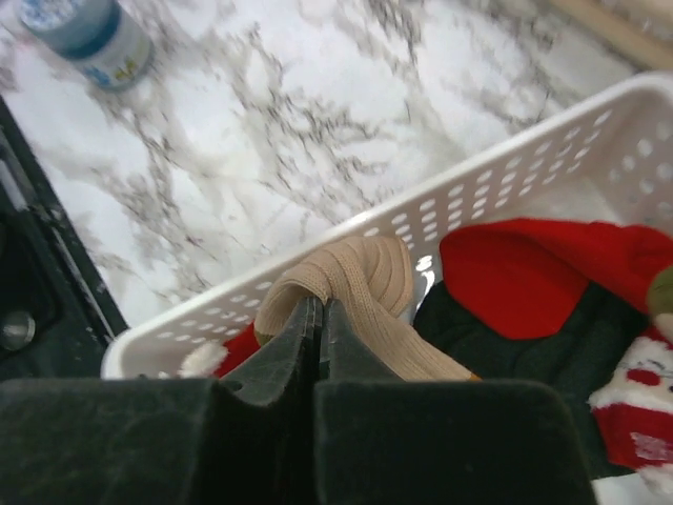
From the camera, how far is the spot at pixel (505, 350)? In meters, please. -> around 0.228 meters
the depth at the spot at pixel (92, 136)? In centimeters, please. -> around 35.0 centimeters
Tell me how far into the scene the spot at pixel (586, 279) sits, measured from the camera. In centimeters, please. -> around 22.5 centimeters
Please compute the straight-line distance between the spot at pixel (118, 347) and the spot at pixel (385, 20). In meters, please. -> around 0.287 meters
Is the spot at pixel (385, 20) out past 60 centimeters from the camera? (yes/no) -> no
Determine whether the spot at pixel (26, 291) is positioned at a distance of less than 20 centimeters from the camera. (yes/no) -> no
